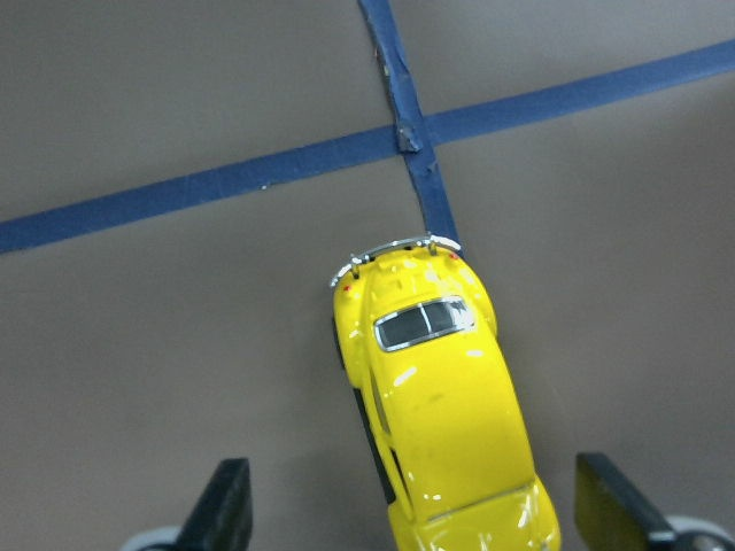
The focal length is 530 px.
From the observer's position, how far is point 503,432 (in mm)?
138

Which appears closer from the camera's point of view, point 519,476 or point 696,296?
point 519,476

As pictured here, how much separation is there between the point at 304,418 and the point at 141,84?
118mm

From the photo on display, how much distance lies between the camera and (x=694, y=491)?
0.183m

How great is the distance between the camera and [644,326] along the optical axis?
0.182 meters

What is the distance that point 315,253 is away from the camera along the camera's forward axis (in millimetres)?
173

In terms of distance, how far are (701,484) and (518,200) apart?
0.117 m

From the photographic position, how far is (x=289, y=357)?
0.563 feet

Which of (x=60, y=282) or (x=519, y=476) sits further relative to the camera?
(x=60, y=282)

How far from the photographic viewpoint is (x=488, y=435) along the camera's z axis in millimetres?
137

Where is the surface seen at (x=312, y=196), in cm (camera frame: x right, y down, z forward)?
(-1.8, -2.6, 17.3)

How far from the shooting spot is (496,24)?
17.9cm

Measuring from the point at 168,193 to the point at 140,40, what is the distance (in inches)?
1.94

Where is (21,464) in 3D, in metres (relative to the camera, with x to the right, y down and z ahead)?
(-0.108, 0.058, 0.164)

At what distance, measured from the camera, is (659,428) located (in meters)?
0.182

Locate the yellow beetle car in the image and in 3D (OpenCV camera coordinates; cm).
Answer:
[430, 390], at (1.5, 2.9, 13.6)

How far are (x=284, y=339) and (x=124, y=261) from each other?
2.18 inches
